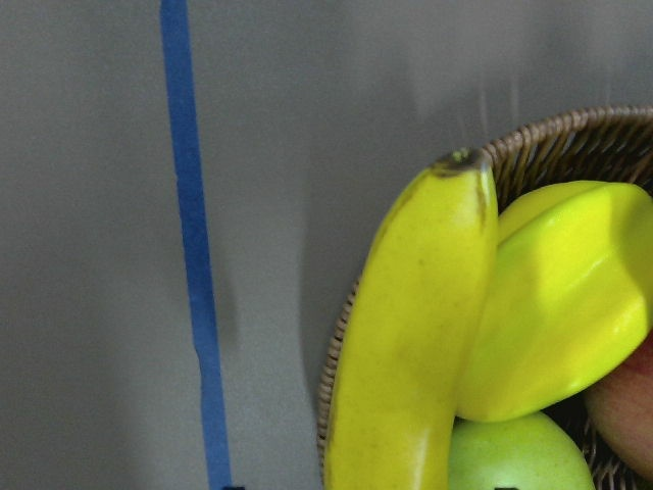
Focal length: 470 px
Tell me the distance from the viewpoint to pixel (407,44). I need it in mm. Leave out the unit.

191

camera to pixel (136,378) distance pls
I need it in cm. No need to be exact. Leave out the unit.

20

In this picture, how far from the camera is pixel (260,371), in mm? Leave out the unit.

206

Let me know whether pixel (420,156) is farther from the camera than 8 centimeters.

yep

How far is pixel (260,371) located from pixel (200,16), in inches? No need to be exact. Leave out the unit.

6

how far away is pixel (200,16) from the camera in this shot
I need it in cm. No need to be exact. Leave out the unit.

18

